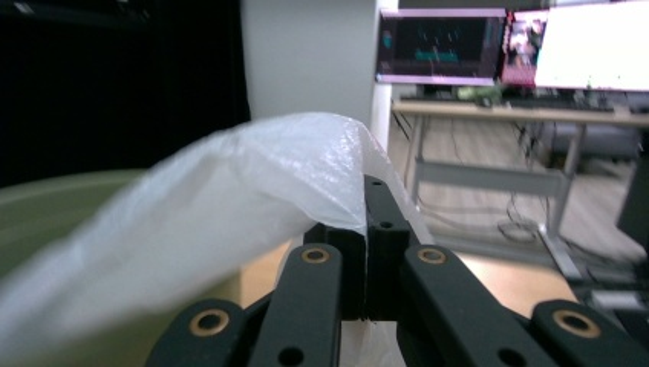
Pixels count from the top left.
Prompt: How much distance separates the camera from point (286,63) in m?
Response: About 1.80 metres.

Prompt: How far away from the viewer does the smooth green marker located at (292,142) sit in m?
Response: Not found.

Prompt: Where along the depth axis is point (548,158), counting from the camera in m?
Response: About 2.83 metres.

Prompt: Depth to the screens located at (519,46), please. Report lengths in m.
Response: About 1.56 metres.

